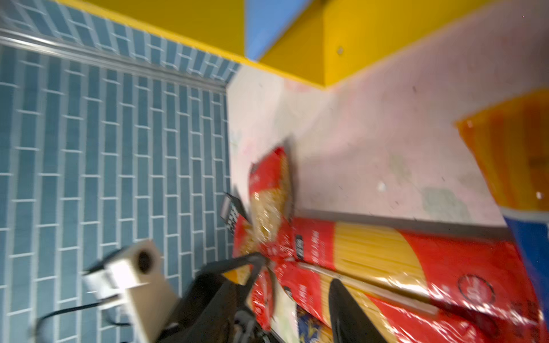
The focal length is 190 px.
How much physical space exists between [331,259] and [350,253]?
0.03 m

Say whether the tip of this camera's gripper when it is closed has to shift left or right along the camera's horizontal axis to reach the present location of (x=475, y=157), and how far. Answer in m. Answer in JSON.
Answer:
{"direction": "right", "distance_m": 0.127}

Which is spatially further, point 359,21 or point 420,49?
point 359,21

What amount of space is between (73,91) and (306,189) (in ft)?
2.35

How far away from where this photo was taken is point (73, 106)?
0.55 metres

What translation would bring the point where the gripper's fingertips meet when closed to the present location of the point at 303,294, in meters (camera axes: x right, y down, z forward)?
(0.039, 0.119, 0.208)

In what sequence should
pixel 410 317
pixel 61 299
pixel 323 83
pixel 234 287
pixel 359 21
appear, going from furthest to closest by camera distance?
pixel 61 299 > pixel 323 83 > pixel 359 21 > pixel 410 317 > pixel 234 287

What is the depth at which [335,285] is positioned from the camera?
0.09 m

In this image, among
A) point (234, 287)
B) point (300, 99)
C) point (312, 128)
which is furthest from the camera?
point (300, 99)

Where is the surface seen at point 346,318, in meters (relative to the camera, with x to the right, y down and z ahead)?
(0.025, 0.049, 0.073)

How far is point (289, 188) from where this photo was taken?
0.38 meters

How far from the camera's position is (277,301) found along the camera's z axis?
17.72 inches

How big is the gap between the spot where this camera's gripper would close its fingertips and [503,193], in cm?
14.0

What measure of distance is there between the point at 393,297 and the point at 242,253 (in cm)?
37.6

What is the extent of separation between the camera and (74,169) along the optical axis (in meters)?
0.54

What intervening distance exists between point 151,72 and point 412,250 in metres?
0.83

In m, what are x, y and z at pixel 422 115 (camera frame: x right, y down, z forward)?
(0.152, -0.064, 0.205)

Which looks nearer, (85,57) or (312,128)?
(312,128)

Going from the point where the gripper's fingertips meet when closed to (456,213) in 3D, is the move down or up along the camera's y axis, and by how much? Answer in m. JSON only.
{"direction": "up", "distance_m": 0.020}

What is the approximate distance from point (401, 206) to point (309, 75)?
209 mm

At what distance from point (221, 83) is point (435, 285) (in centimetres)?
83.5

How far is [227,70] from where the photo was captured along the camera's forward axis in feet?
2.30

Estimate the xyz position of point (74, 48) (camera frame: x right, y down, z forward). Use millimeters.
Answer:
(-581, -347, 550)

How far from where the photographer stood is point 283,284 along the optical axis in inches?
13.40

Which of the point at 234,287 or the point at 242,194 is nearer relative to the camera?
the point at 234,287

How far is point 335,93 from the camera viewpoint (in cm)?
30.3

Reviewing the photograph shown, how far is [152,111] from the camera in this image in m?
0.66
